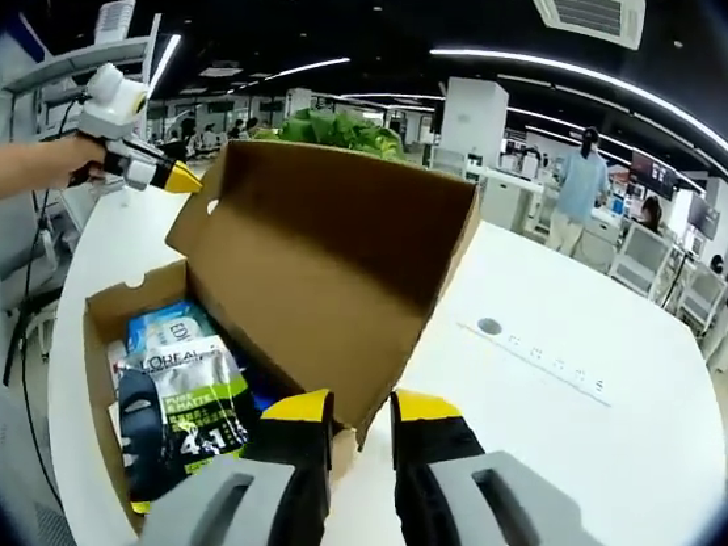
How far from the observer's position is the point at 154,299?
27.6 centimetres

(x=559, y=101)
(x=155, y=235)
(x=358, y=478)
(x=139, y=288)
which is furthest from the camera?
(x=559, y=101)

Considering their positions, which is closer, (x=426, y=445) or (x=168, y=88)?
(x=426, y=445)

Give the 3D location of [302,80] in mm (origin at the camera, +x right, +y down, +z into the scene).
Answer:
(-1450, -4560, 5300)

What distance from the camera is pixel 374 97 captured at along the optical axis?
558.9 cm

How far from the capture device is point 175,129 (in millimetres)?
4599

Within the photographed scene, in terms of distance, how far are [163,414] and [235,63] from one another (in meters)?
6.535

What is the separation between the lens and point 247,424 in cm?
16.7

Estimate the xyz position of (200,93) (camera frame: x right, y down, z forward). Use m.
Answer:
(-3.873, -4.243, 4.675)

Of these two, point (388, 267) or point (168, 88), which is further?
point (168, 88)

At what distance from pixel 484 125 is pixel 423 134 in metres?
1.476

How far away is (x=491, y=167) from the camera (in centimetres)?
461.9

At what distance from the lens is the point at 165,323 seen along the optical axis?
0.268 metres

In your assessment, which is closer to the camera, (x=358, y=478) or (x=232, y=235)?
(x=358, y=478)

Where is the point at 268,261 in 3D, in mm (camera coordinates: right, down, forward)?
(-87, -10, 242)

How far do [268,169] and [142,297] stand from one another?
22.4cm

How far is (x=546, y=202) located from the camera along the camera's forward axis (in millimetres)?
2305

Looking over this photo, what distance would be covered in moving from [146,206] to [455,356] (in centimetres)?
106.8

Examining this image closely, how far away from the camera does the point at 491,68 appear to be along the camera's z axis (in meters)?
3.529

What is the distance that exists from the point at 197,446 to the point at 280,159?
26.0cm

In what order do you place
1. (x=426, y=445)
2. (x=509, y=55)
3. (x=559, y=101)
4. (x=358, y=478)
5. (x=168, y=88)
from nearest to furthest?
(x=426, y=445) → (x=358, y=478) → (x=509, y=55) → (x=559, y=101) → (x=168, y=88)

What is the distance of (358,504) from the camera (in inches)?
6.55

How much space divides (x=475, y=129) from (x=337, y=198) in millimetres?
5588
